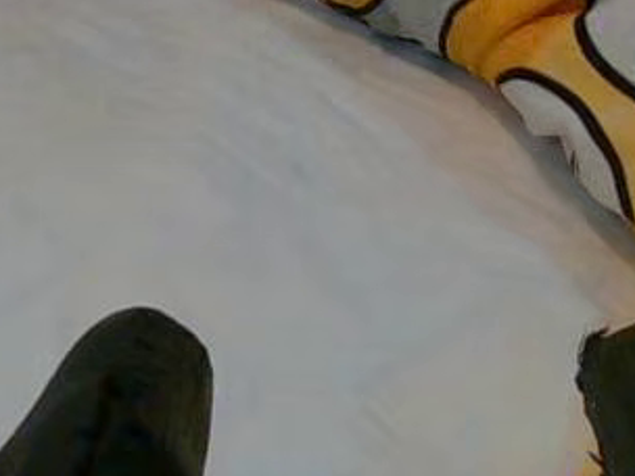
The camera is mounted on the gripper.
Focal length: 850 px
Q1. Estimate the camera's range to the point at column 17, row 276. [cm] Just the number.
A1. 38.2

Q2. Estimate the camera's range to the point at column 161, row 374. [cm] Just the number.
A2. 8.7

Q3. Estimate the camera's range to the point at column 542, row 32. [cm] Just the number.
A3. 38.8

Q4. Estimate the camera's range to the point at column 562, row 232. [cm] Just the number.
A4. 36.5

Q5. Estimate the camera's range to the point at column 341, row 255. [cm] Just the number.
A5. 37.4

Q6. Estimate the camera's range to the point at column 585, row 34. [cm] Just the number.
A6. 36.5

